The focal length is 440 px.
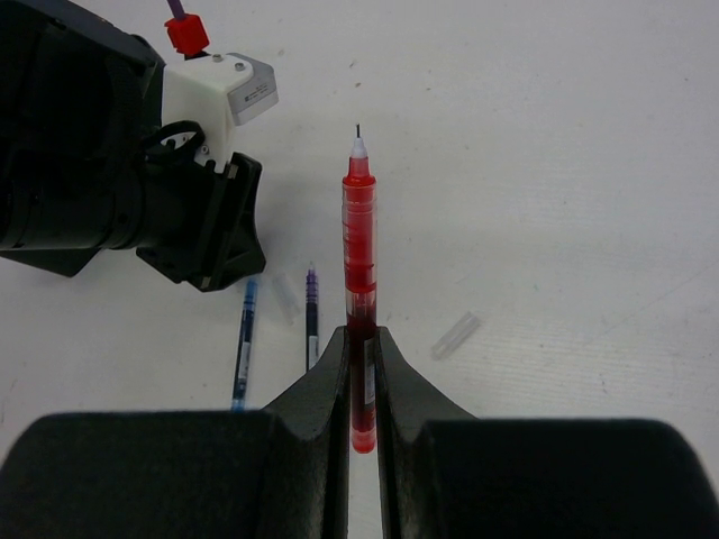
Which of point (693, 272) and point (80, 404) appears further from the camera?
point (80, 404)

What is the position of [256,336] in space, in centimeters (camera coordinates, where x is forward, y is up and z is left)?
(37.6, -5.1, 9.5)

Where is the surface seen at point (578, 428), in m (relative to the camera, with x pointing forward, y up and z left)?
(0.034, -0.012, -0.016)

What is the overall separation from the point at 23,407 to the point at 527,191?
51.0 cm

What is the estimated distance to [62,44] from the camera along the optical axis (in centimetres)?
18.0

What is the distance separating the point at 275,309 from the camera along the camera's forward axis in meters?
0.380

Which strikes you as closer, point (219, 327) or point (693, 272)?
point (693, 272)

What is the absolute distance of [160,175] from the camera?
26.9 centimetres

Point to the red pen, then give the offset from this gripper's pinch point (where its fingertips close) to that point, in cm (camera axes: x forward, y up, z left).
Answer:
(360,241), offset (-2.8, 2.7, 0.1)

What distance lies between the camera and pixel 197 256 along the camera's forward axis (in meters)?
0.296

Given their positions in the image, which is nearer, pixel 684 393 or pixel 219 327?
pixel 684 393

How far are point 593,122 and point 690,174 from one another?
0.260ft

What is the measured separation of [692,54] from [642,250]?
17.0 centimetres

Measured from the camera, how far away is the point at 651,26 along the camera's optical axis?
14.14 inches

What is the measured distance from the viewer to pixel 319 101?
1.431 ft

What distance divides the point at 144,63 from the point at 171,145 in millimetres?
88

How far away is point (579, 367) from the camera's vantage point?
0.298m

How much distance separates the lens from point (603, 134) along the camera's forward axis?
0.343 metres
